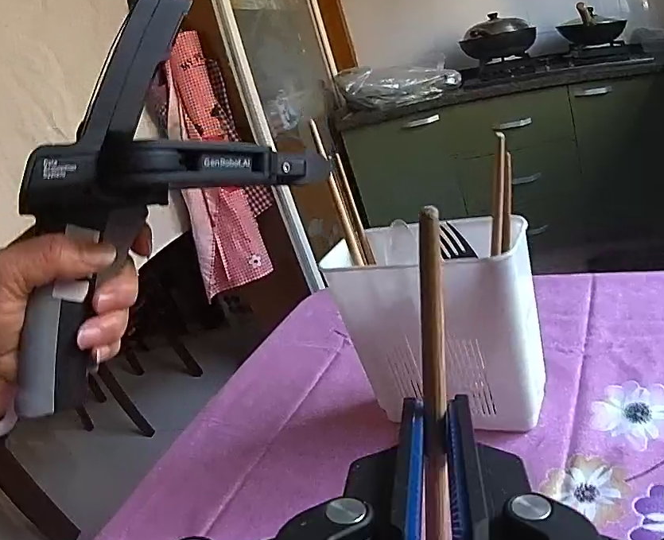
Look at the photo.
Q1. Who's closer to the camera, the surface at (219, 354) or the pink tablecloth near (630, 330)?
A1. The pink tablecloth near (630, 330).

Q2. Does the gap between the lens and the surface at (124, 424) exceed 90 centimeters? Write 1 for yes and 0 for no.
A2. 1

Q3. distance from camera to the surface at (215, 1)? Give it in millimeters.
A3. 1178 millimeters.

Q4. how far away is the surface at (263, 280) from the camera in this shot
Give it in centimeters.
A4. 158.0 centimeters.

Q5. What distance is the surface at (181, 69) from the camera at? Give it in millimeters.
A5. 1280 millimeters.

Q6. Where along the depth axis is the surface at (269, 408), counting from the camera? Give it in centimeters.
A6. 49.5 centimeters.

